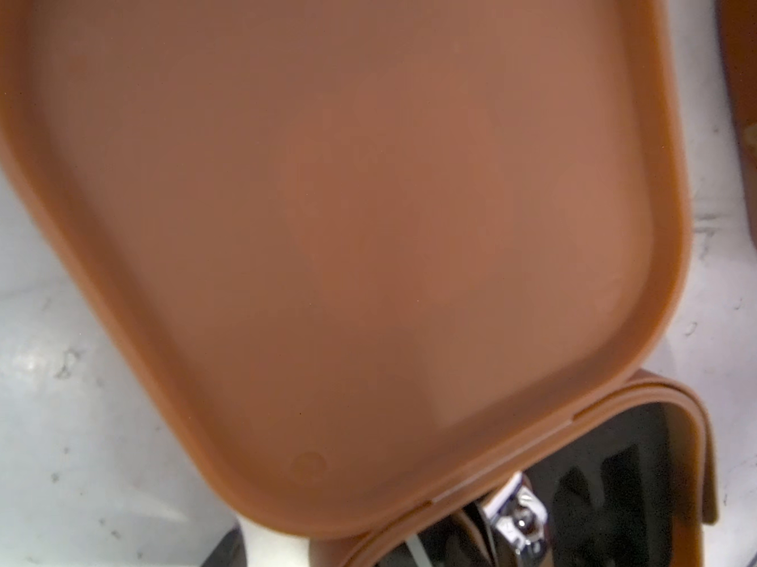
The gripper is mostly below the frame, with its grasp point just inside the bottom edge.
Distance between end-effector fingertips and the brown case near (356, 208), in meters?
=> Around 0.077 meters to the brown case near (356, 208).
